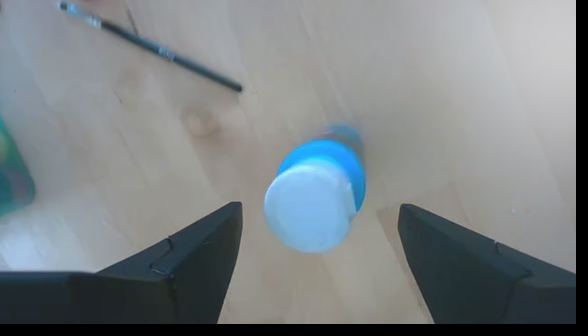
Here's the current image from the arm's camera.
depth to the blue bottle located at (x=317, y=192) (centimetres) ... 8.7
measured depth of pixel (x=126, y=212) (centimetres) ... 23.0
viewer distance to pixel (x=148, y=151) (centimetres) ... 21.4
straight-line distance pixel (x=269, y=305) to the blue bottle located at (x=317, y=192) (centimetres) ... 16.2
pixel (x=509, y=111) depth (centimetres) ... 15.4
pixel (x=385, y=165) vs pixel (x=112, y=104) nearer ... pixel (x=385, y=165)
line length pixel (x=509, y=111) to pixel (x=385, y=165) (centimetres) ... 6.9
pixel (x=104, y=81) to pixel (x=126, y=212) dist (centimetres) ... 9.8
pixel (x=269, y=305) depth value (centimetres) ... 21.5
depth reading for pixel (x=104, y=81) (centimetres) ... 21.0
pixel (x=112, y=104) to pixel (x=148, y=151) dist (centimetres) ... 4.2
